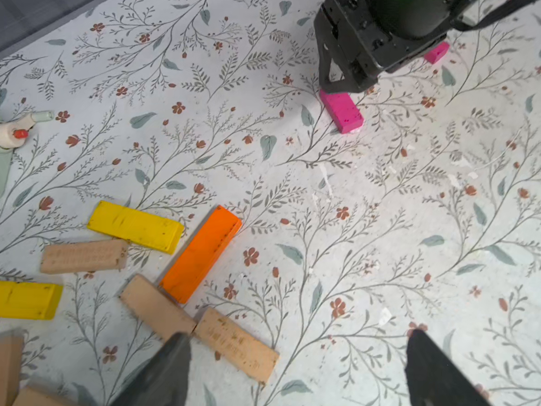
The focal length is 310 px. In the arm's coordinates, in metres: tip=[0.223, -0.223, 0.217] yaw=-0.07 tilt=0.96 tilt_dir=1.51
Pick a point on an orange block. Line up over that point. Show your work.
Orange block: at (215, 234)
Where the gripper would land: (299, 346)
Gap right in the image ≈ -0.082 m
Gap up in the image ≈ 0.091 m
Image right, in the arm's axes = (cos(yaw), sin(yaw)) = (cos(-0.07), sin(-0.07)) = (0.998, -0.070)
Image up, in the arm's axes = (-sin(yaw), cos(yaw)) = (0.070, 0.998)
Move = gap right · image right + gap up · image up = -0.082 · (0.998, -0.070) + 0.091 · (0.070, 0.998) = (-0.075, 0.097) m
New position = tip + move = (0.223, -0.223) + (-0.075, 0.097) = (0.148, -0.126) m
Length of the move = √((-0.075)² + 0.097²) = 0.123 m
Lined up to begin with (within 0.02 m)? 0.123 ≥ 0.02, so no
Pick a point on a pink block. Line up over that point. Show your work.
Pink block: at (340, 106)
Where the gripper would land: (299, 346)
Gap right in the image ≈ 0.051 m
Gap up in the image ≈ 0.231 m
Image right, in the arm's axes = (cos(yaw), sin(yaw)) = (cos(-0.07), sin(-0.07)) = (0.998, -0.070)
Image up, in the arm's axes = (-sin(yaw), cos(yaw)) = (0.070, 0.998)
Move = gap right · image right + gap up · image up = 0.051 · (0.998, -0.070) + 0.231 · (0.070, 0.998) = (0.067, 0.227) m
New position = tip + move = (0.223, -0.223) + (0.067, 0.227) = (0.290, 0.004) m
Length of the move = √(0.067² + 0.227²) = 0.237 m
Lined up to begin with (within 0.02 m)? 0.237 ≥ 0.02, so no
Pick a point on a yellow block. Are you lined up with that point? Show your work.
Yellow block: at (130, 224)
Where the gripper would land: (299, 346)
Gap right in the image ≈ -0.167 m
Gap up in the image ≈ 0.101 m
Image right, in the arm's axes = (cos(yaw), sin(yaw)) = (cos(-0.07), sin(-0.07)) = (0.998, -0.070)
Image up, in the arm's axes = (-sin(yaw), cos(yaw)) = (0.070, 0.998)
Move = gap right · image right + gap up · image up = -0.167 · (0.998, -0.070) + 0.101 · (0.070, 0.998) = (-0.160, 0.112) m
New position = tip + move = (0.223, -0.223) + (-0.160, 0.112) = (0.063, -0.111) m
Length of the move = √((-0.160)² + 0.112²) = 0.195 m
Lined up (within 0.02 m)? 0.195 ≥ 0.02, so no
